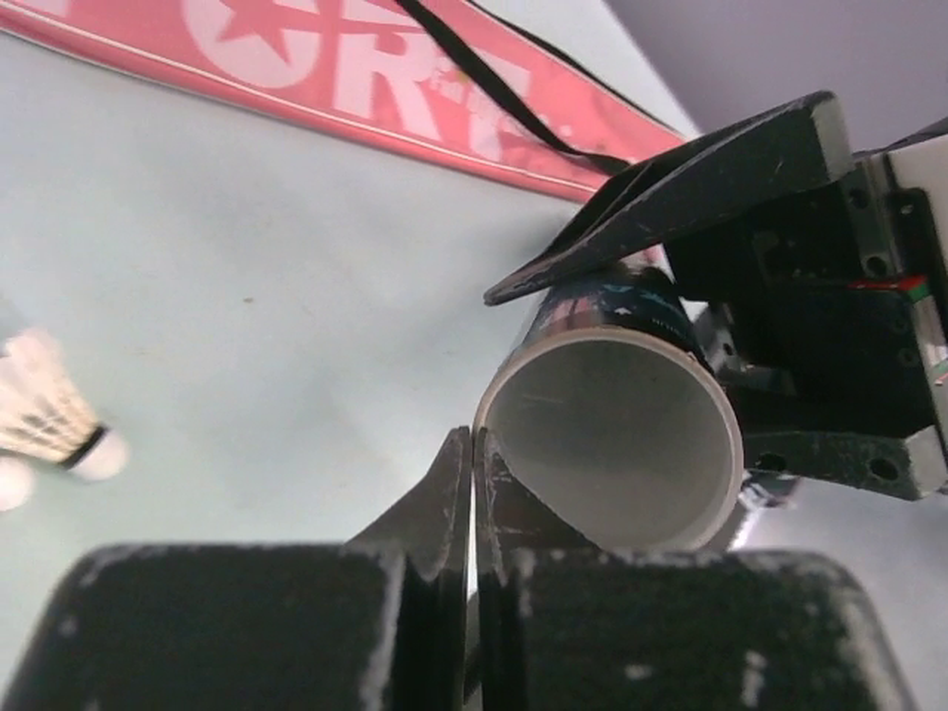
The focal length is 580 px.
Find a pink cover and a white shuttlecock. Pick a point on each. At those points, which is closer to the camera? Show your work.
Pink cover: at (344, 67), depth ≈ 43.0 cm
White shuttlecock: at (15, 473), depth ≈ 27.9 cm
Compare the depths: 27.9 < 43.0
Closer: white shuttlecock
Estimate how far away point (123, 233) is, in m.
0.348
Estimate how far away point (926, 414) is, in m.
0.162
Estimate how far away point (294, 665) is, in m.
0.030
